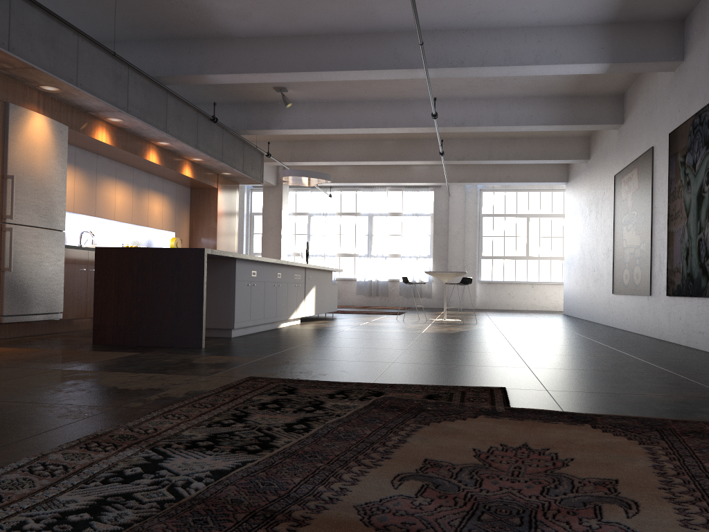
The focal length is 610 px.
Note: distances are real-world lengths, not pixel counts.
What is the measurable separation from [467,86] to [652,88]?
2838mm

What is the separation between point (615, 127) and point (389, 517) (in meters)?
10.4

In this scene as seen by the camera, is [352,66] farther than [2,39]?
Yes

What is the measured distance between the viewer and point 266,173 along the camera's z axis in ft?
53.0

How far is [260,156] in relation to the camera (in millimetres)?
12584

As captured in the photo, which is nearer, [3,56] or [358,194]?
[3,56]

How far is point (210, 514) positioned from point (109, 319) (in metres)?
5.01

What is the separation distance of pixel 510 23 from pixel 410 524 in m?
7.42

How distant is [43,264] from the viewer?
6.82 m

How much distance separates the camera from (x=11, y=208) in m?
6.30

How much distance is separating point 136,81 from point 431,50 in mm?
3807

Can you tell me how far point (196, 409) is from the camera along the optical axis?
292 centimetres

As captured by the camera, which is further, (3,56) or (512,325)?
(512,325)

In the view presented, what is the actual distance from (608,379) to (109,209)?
299 inches

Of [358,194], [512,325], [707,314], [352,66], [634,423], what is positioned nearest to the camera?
[634,423]

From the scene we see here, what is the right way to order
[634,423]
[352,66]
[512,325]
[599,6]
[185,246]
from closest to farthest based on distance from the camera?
[634,423], [599,6], [352,66], [512,325], [185,246]

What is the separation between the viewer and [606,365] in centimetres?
518

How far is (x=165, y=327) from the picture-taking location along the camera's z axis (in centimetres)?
594

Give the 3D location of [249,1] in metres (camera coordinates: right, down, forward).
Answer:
(-1.56, -3.29, 7.27)

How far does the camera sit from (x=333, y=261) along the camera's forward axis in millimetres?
19606

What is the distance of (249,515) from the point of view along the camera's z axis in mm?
1560

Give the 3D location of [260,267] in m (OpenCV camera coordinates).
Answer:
(-1.54, -0.16, 7.86)

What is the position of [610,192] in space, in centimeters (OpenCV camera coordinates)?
(422, -159, 1128)
